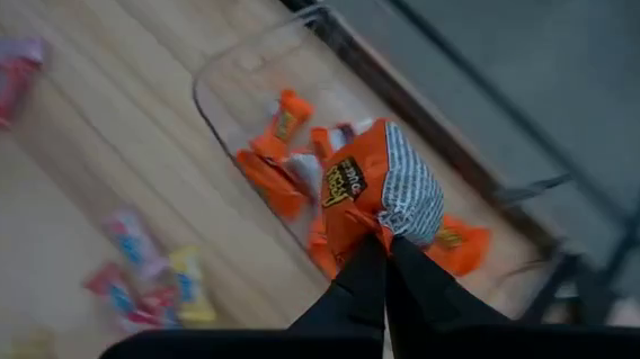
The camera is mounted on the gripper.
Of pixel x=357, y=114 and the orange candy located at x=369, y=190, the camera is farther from pixel x=357, y=114.
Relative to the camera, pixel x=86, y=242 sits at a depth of 287 millimeters.
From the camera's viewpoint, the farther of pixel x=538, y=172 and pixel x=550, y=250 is pixel x=538, y=172.
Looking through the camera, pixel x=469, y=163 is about 369 millimeters away.
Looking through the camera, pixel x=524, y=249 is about 365 millimeters away.
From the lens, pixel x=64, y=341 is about 264 millimeters away.
